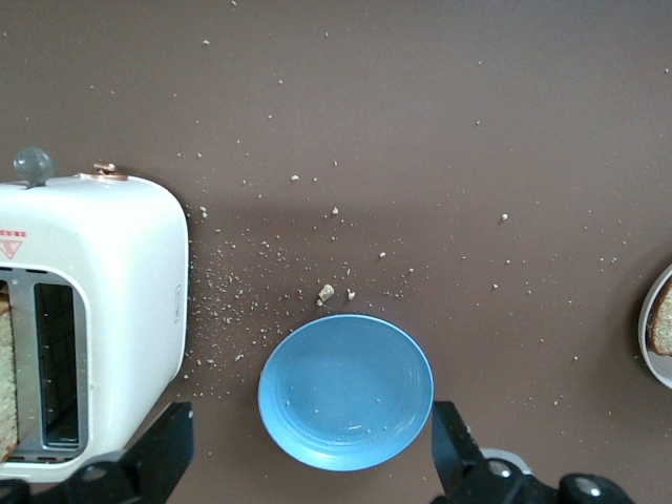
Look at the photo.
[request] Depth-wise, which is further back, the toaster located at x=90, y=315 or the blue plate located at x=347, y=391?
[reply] blue plate
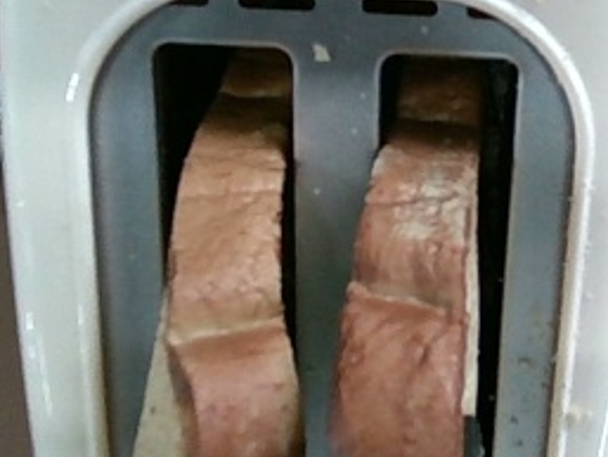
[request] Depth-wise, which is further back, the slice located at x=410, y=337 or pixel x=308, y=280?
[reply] pixel x=308, y=280
